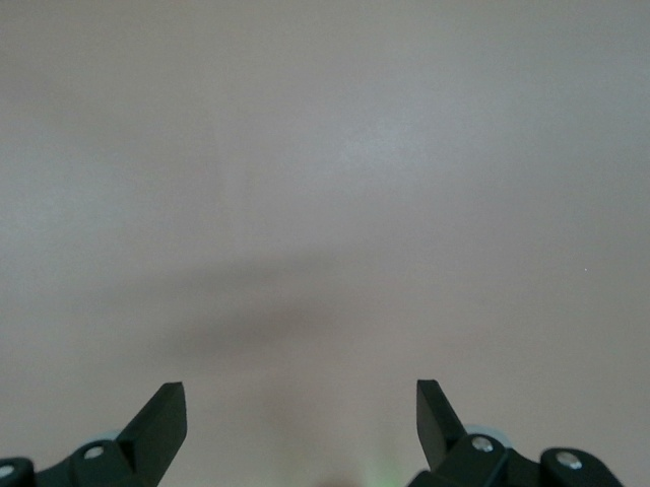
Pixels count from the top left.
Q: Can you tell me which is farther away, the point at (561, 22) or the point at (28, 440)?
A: The point at (28, 440)
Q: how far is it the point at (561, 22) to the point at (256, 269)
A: 608 mm
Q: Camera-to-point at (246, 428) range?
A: 686 mm
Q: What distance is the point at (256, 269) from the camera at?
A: 649 mm
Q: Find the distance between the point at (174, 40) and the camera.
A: 604 mm
